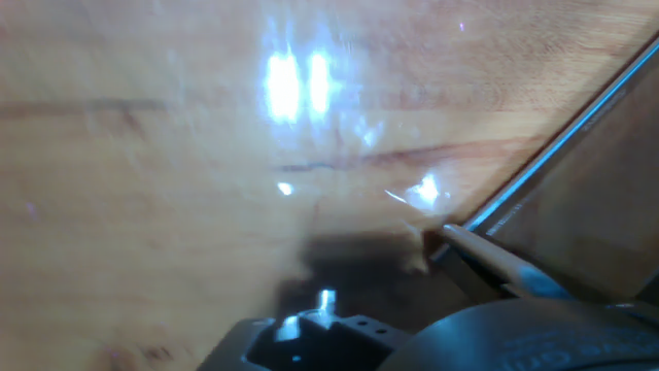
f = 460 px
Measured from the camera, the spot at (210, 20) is 16.0 inches away.
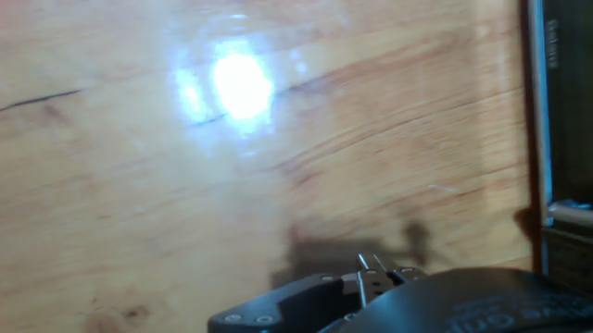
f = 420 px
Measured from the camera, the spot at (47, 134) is 16.3 inches away.
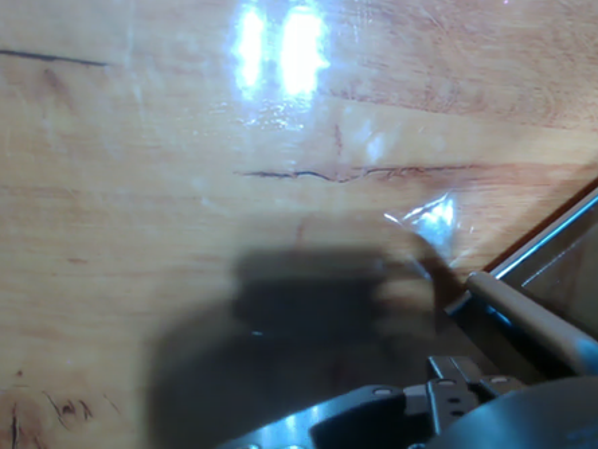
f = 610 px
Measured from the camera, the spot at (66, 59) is 15.5 inches away.
